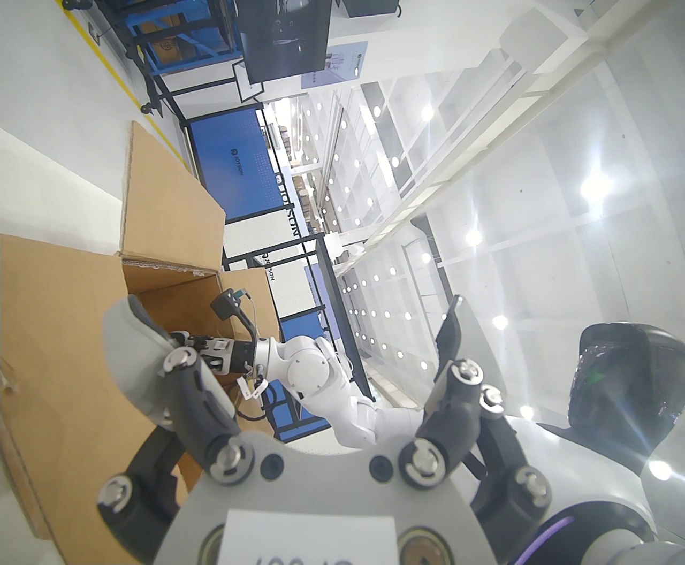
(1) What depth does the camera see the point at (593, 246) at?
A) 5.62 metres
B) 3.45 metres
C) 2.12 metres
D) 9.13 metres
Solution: B) 3.45 metres
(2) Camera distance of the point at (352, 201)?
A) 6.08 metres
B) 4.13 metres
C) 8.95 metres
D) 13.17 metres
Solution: A) 6.08 metres
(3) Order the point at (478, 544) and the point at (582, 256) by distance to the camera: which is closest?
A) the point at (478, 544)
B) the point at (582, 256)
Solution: A) the point at (478, 544)
